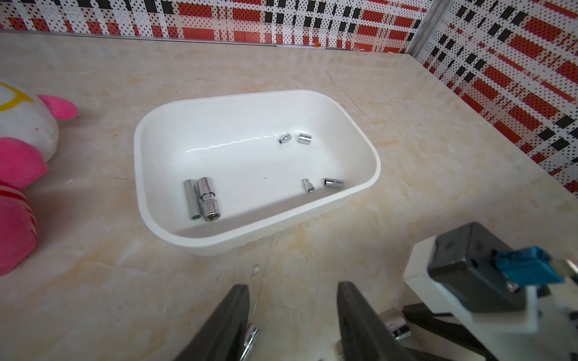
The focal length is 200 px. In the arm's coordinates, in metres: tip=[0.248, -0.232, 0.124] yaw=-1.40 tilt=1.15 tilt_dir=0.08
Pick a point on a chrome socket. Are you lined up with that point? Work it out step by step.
Chrome socket: pixel (303, 139)
Where the gripper would land if lowered vertically: (266, 320)
Offset right in the image ≈ 0.041 m
Offset up in the image ≈ 0.222 m
Image right, in the arm's axes = (cos(yaw), sin(yaw)) = (cos(-1.40), sin(-1.40)) = (0.170, -0.985)
Image up, in the arm's axes = (-sin(yaw), cos(yaw)) = (0.985, 0.170)
Move = offset right × image right + offset up × image up = 0.041 × (0.170, -0.985) + 0.222 × (0.985, 0.170) = (0.226, -0.003) m
New position = tip + move = (0.248, -0.232) + (0.226, -0.003) = (0.474, -0.235) m
Distance to move = √(0.226² + (-0.003)²) = 0.226 m
Lined up (within 0.02 m)? 0.226 ≥ 0.02, so no
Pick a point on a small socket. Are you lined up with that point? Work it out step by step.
Small socket: pixel (310, 188)
Where the gripper would land if lowered vertically: (266, 320)
Offset right in the image ≈ 0.048 m
Offset up in the image ≈ 0.140 m
Image right, in the arm's axes = (cos(yaw), sin(yaw)) = (cos(-1.40), sin(-1.40)) = (0.170, -0.985)
Image up, in the arm's axes = (-sin(yaw), cos(yaw)) = (0.985, 0.170)
Move = offset right × image right + offset up × image up = 0.048 × (0.170, -0.985) + 0.140 × (0.985, 0.170) = (0.146, -0.023) m
New position = tip + move = (0.248, -0.232) + (0.146, -0.023) = (0.394, -0.255) m
Distance to move = √(0.146² + (-0.023)²) = 0.148 m
Lined up (within 0.02 m)? 0.148 ≥ 0.02, so no
